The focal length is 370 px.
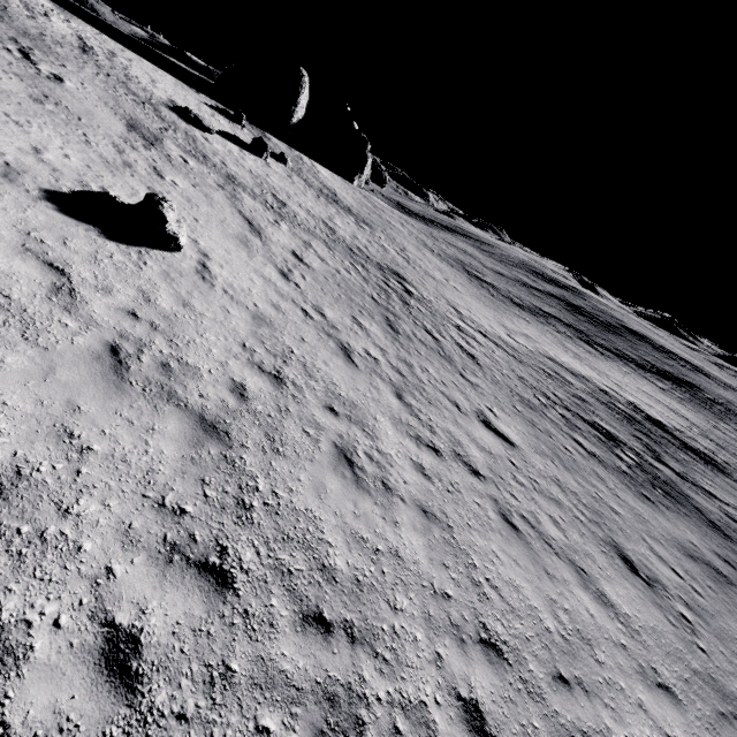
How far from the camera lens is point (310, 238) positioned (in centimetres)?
1822

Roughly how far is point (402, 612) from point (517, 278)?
188 ft

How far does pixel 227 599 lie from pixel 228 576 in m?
0.24

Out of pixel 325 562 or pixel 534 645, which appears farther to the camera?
pixel 534 645

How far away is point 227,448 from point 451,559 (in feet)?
14.0

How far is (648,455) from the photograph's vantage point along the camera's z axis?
17.9 meters

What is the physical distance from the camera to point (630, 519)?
37.8ft

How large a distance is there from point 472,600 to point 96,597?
5.17 meters

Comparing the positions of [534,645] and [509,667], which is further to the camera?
[534,645]

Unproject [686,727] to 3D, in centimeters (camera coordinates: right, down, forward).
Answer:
(534, 602, 618)

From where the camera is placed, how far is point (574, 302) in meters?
56.1

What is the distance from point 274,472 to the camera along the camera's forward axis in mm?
5750

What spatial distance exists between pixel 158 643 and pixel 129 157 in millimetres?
14415

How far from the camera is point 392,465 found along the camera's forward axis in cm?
759

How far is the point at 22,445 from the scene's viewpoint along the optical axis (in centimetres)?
405

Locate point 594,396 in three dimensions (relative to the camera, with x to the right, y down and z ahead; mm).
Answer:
(13874, 1730, 22594)

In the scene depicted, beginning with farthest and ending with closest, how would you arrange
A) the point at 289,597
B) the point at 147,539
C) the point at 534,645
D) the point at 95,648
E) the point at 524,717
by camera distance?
1. the point at 534,645
2. the point at 524,717
3. the point at 289,597
4. the point at 147,539
5. the point at 95,648

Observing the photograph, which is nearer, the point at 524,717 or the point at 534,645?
the point at 524,717

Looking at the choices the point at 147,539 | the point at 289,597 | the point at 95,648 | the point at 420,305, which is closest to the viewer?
the point at 95,648

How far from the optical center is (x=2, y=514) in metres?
3.51

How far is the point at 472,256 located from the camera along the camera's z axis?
54562 millimetres

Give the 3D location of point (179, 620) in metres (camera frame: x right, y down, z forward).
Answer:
(-1.89, 2.51, 3.67)

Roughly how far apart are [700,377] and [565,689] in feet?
181
